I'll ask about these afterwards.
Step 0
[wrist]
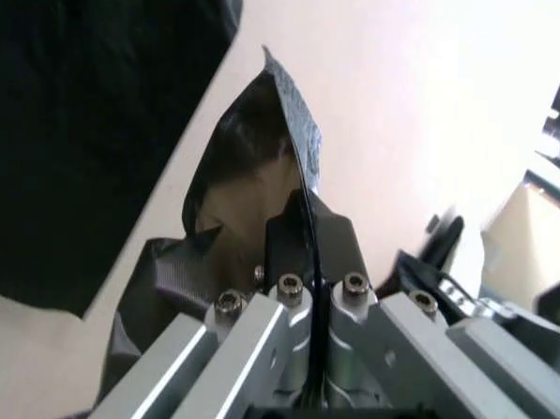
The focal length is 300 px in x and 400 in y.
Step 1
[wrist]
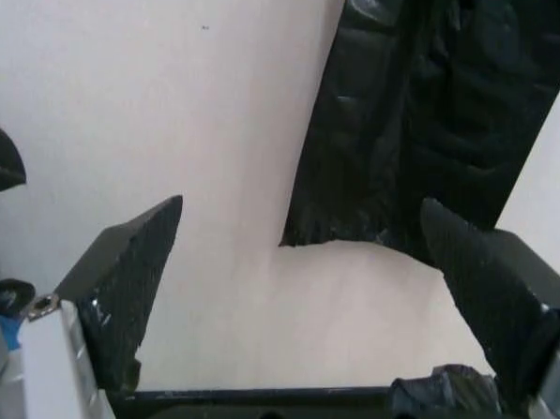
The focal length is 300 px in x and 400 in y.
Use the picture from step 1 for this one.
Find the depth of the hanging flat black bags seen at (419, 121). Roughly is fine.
40 cm.
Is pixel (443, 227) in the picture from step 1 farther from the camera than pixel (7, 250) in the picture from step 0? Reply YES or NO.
NO.
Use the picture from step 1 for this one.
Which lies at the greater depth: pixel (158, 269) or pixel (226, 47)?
Pixel (226, 47).
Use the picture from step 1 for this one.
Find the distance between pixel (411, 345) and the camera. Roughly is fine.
58 cm.
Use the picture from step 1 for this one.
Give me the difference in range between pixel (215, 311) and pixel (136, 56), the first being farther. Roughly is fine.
13 cm.
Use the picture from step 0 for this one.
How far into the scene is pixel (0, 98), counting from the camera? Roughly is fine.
25 cm.
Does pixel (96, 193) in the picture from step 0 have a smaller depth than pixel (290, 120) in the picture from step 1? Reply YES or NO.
YES.
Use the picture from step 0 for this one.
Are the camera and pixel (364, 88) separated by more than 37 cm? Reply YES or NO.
YES.
